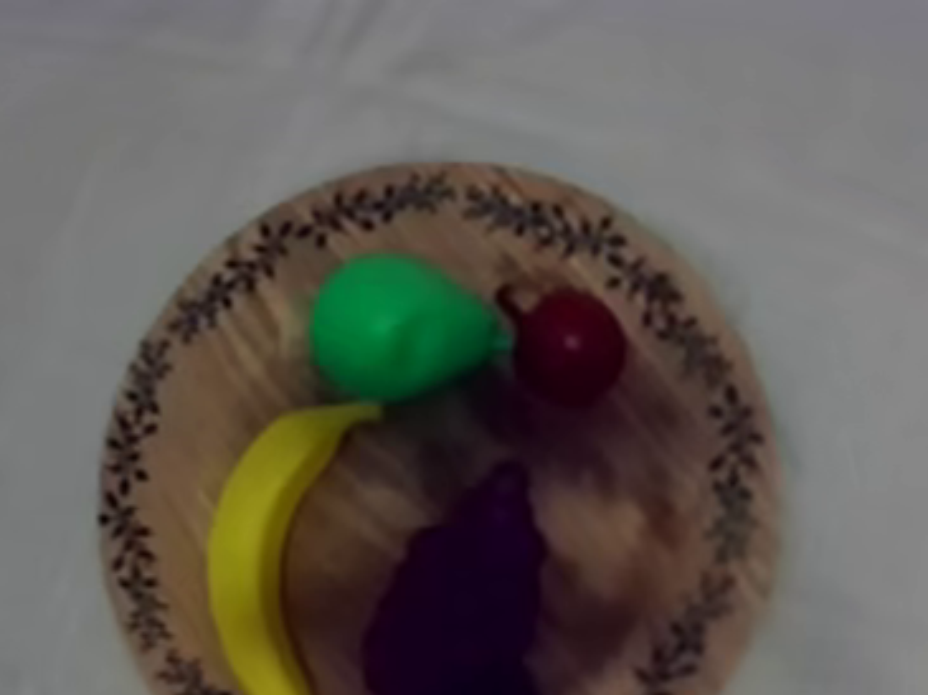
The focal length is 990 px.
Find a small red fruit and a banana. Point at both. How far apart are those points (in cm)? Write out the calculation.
Small red fruit: pixel (566, 348), depth ≈ 38.9 cm
Banana: pixel (282, 462), depth ≈ 40.9 cm
Gap across the image ≈ 12.6 cm
Depth gap = 40.9 - 38.9 = 2.0 cm
Straight-line distance = √(gap across the image² + depth gap²) = √(12.6² + 2.0²) = 12.8 cm
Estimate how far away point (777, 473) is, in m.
0.407
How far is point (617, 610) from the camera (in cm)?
41.3
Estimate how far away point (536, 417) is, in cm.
42.9
